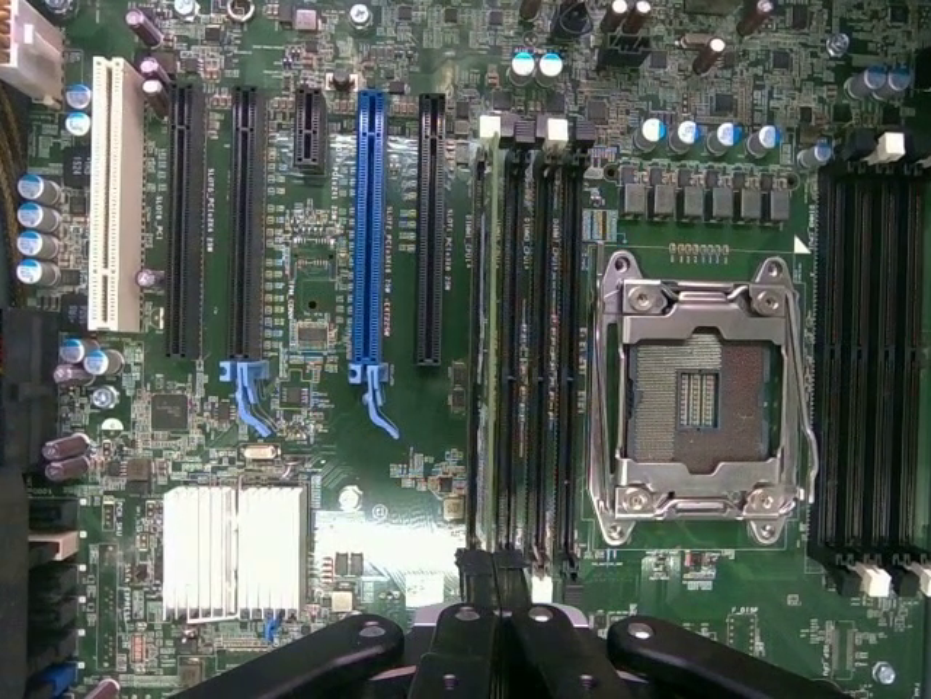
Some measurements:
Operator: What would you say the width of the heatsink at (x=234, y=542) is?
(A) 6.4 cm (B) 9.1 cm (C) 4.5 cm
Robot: (C)
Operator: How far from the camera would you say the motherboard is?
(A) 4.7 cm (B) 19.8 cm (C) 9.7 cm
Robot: (B)
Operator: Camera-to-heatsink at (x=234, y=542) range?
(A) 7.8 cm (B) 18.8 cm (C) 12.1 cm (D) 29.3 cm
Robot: (B)
